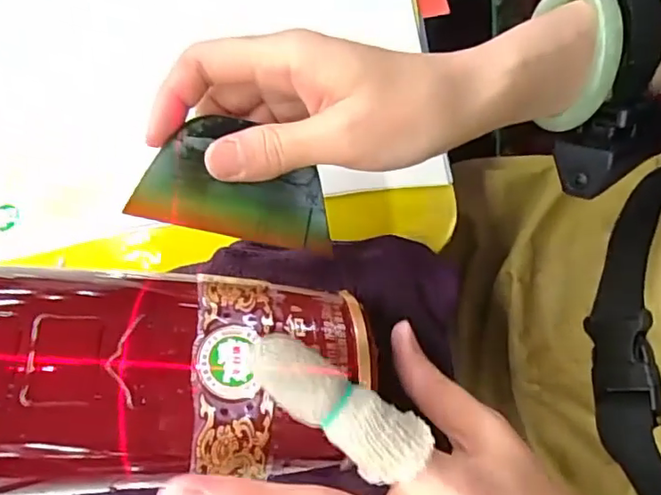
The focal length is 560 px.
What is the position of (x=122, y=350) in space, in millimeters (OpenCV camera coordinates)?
(-70, 35, 190)

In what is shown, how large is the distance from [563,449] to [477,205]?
18.0cm

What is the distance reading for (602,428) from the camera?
32.5cm

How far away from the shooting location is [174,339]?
196mm

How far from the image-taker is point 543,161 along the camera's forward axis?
45.6cm

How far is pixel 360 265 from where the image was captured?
28.4cm

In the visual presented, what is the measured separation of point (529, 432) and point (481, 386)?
5.5 centimetres

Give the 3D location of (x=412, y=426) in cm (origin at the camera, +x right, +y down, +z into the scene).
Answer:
(2.9, 6.4, 20.2)

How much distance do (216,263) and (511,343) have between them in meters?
0.20

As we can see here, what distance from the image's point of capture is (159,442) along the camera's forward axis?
204mm

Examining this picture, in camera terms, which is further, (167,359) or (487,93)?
(487,93)

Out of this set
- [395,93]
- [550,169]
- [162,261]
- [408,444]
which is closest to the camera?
[408,444]

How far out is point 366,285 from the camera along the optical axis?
27.7 cm

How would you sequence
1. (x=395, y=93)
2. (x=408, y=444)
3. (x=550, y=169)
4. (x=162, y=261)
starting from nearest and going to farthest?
1. (x=408, y=444)
2. (x=395, y=93)
3. (x=162, y=261)
4. (x=550, y=169)

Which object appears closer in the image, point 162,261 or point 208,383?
point 208,383

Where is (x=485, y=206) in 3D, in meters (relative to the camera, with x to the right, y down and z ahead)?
(0.119, -0.032, 0.432)

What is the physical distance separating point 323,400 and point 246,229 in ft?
0.29

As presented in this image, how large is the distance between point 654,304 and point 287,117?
22.7cm

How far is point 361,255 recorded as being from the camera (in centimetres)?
28.8

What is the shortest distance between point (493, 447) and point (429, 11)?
0.29m

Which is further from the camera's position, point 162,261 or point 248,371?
point 162,261

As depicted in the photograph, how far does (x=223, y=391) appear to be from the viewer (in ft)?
0.65

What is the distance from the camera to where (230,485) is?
177mm
